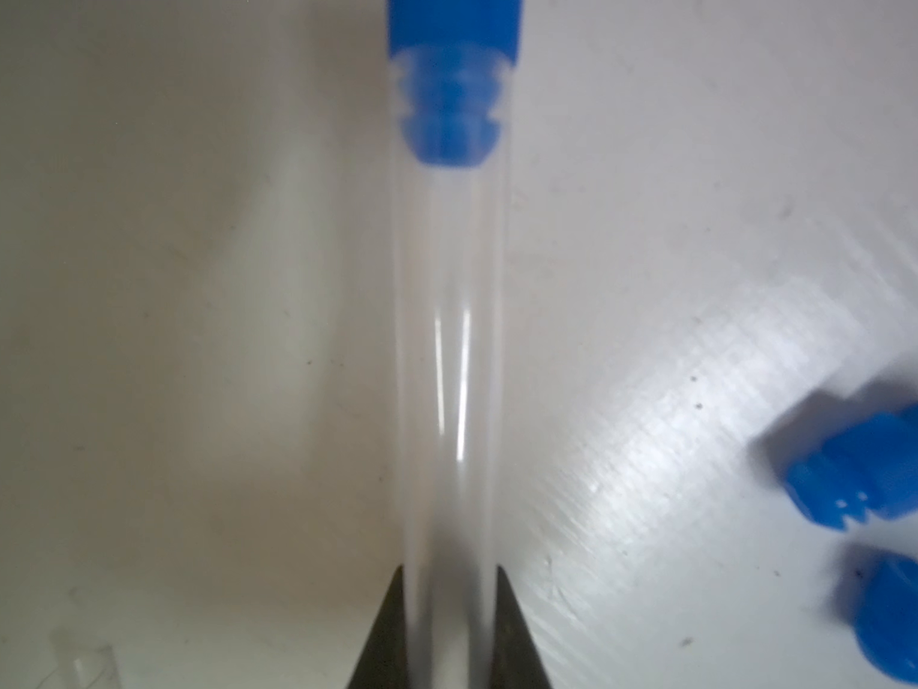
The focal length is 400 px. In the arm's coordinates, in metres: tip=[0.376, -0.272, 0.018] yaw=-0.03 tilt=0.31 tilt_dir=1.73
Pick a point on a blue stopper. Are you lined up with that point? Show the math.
Blue stopper: at (909, 446)
Spot straight below the gripper: (451, 587)
Error right in the picture ≈ 0.083 m
Error up in the picture ≈ 0.040 m
Picture right, in the arm's axes = (cos(yaw), sin(yaw)) = (cos(-0.03), sin(-0.03)) = (1.000, -0.030)
Picture up, in the arm's axes = (-sin(yaw), cos(yaw)) = (0.030, 1.000)
Move = error right × picture right + error up × picture up = 0.083 × (1.000, -0.030) + 0.040 × (0.030, 1.000) = (0.084, 0.038) m
New position = tip + move = (0.376, -0.272) + (0.084, 0.038) = (0.460, -0.234) m
Distance to move = √(0.084² + 0.038²) = 0.092 m
Lined up (within 0.02 m)? 0.092 ≥ 0.02, so no
